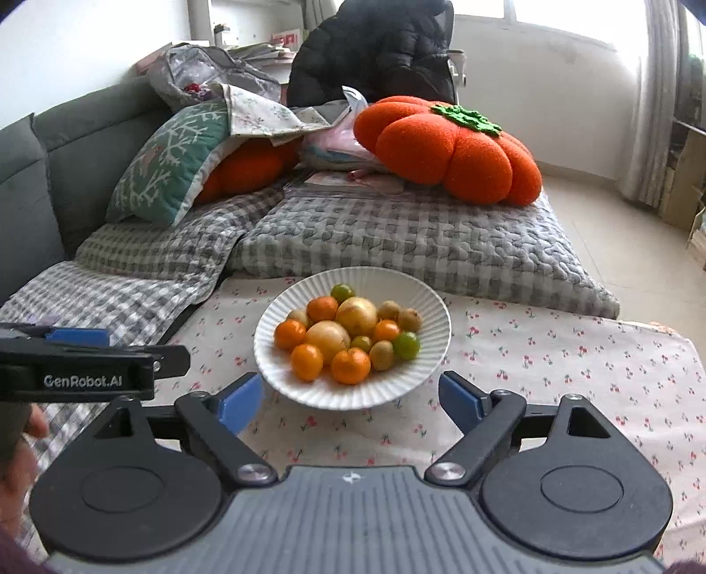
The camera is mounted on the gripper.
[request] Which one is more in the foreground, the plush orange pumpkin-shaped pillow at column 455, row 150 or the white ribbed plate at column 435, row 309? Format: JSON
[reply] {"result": "white ribbed plate"}
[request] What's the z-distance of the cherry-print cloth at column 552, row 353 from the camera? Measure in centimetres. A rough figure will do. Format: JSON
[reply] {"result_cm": 34}
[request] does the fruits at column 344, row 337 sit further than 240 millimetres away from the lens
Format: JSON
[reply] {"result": true}
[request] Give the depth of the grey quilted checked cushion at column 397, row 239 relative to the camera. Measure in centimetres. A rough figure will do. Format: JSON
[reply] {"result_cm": 45}
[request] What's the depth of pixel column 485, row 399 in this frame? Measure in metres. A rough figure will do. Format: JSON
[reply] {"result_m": 0.09}
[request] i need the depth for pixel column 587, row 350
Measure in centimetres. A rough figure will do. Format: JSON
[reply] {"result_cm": 33}
